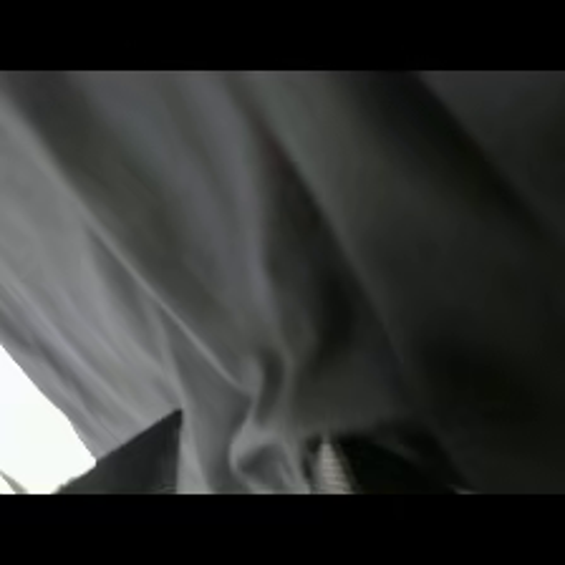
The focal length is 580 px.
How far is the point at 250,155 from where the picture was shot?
13.2cm

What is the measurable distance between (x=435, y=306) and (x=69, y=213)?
0.130 meters

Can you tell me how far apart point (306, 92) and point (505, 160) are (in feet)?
0.130

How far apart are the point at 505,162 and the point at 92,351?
20.2cm

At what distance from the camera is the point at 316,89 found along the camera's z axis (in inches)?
4.39

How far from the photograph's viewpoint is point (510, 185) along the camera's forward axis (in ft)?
0.327

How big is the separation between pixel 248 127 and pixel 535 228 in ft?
0.204

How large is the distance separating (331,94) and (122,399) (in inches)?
7.69

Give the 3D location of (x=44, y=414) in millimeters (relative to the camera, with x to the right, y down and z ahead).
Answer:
(-129, 65, 372)

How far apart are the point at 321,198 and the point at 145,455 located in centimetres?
8.0

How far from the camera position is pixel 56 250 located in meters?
0.221

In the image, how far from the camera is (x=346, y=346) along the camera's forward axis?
14.5 centimetres

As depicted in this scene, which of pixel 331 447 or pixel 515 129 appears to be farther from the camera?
pixel 331 447

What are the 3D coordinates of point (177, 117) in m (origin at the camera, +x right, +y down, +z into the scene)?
(-0.016, -0.047, 0.139)

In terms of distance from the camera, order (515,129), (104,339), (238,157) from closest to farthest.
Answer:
1. (515,129)
2. (238,157)
3. (104,339)

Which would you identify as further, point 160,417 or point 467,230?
point 160,417

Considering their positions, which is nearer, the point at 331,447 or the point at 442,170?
the point at 442,170

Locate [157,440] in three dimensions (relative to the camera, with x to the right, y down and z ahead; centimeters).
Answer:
(-2.5, 3.6, 16.3)

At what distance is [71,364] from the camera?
28.5cm

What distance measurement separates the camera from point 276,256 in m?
0.143

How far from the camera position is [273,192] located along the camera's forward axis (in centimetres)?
13.4

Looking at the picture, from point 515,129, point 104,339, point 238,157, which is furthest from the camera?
point 104,339

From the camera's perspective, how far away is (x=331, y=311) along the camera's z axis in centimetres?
14.0
